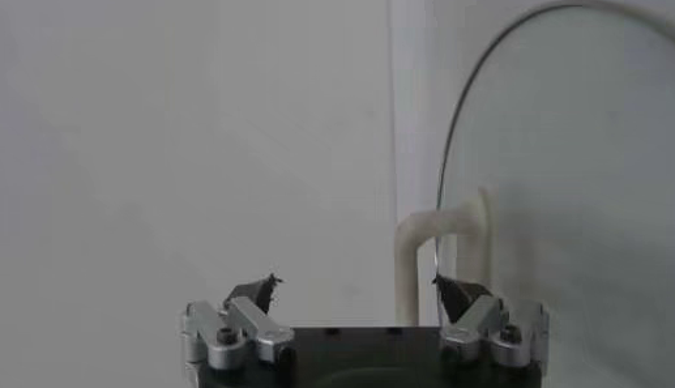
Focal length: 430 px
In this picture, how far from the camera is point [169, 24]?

0.548 m

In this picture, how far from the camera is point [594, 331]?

0.191 m

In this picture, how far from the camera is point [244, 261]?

0.548 m

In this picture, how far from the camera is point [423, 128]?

0.427 m

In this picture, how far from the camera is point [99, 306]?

0.525 m

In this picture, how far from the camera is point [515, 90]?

0.250 m

